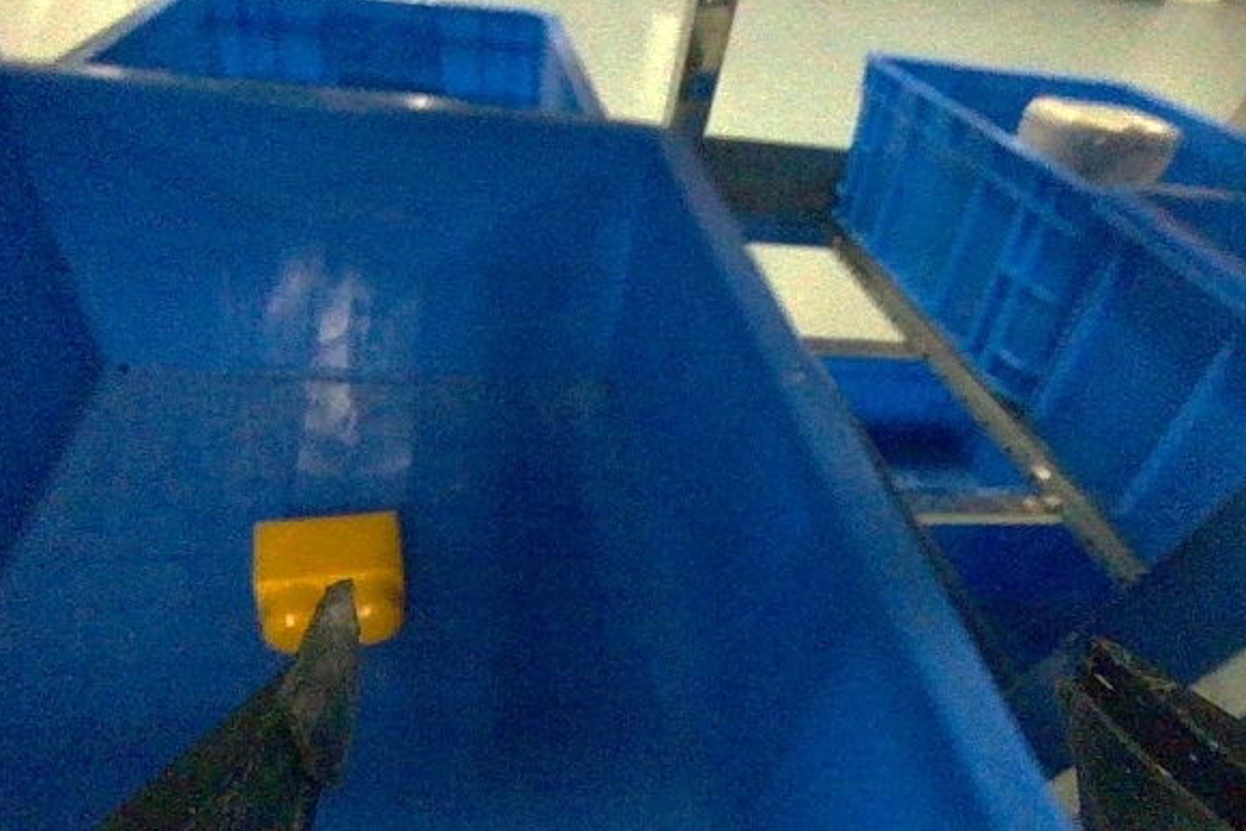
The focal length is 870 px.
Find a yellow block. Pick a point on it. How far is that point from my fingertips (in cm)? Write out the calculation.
Where the fingertips would meet: pixel (700, 683), depth ≈ 10.0 cm
Yellow block: pixel (310, 555), depth ≈ 38.2 cm
Forward = object depth - fingertip depth = 38.2 - 10.0 = 28.2 cm
Right of the fingertips ≈ -14.8 cm
Down from the fingertips ≈ 0.7 cm
Total distance = sqrt(forward^2 + right^2 + down^2) = sqrt(28.2^2 + (-14.8)^2 + 0.7^2) = 31.9 cm
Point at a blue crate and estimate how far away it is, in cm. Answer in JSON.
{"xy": [233, 31], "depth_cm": 78.6}
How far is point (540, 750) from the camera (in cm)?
36.5
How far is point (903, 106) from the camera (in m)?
0.820
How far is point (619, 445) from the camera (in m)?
0.518
